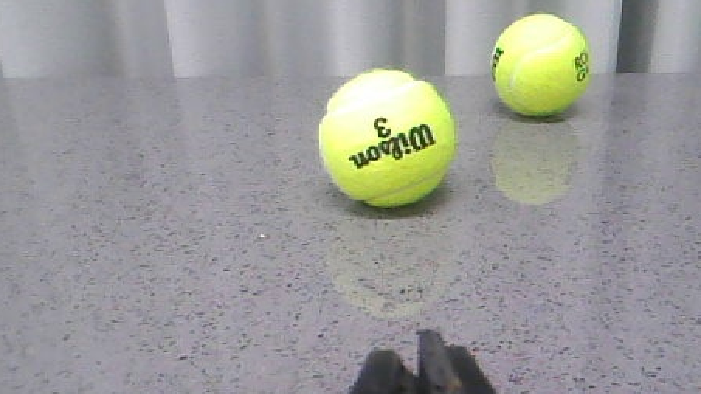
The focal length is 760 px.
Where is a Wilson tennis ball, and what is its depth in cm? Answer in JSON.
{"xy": [542, 65], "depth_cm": 49.8}
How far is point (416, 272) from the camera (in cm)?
33.0
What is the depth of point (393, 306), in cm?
30.5
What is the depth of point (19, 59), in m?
0.65
